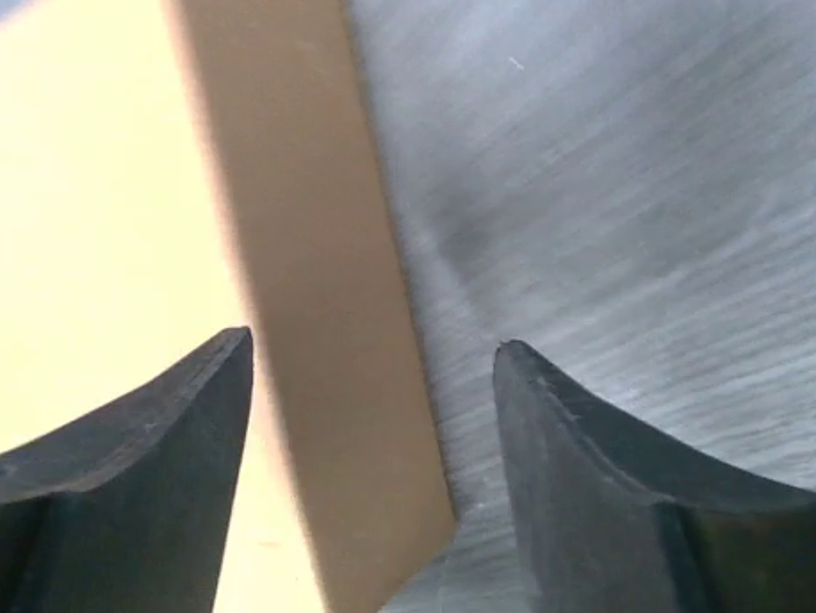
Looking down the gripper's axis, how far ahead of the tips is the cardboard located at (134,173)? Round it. 5 centimeters.
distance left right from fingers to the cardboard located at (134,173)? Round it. Left by 6 centimeters.
